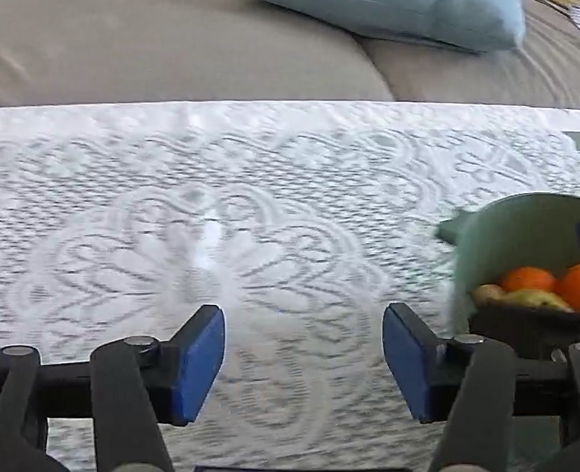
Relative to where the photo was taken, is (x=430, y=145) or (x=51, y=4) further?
(x=51, y=4)

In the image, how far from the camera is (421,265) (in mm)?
412

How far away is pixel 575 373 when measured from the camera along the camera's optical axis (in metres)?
0.087

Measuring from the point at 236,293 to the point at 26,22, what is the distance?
633 mm

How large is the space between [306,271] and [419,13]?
0.528m

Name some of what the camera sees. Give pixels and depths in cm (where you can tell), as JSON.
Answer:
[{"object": "yellowish fruit", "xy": [531, 301]}, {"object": "white lace cloth", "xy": [74, 254]}, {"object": "pale green bowl", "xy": [517, 233], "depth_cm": 35.2}, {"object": "beige sofa", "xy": [121, 21], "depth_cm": 75.0}]

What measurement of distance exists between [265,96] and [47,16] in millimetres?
416

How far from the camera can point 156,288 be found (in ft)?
1.213

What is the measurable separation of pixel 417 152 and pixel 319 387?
1.004 feet

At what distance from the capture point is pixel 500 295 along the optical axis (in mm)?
332

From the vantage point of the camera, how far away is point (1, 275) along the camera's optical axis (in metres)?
0.359

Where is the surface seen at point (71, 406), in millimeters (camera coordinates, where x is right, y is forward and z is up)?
(-39, 91, -31)

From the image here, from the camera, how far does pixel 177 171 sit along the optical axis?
0.483m

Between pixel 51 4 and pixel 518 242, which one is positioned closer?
pixel 518 242

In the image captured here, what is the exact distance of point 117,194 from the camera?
0.449 m

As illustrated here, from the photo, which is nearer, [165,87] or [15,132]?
[15,132]

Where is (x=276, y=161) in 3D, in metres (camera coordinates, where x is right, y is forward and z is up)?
(-0.013, 0.510, 0.068)

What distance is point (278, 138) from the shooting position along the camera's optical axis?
21.45 inches
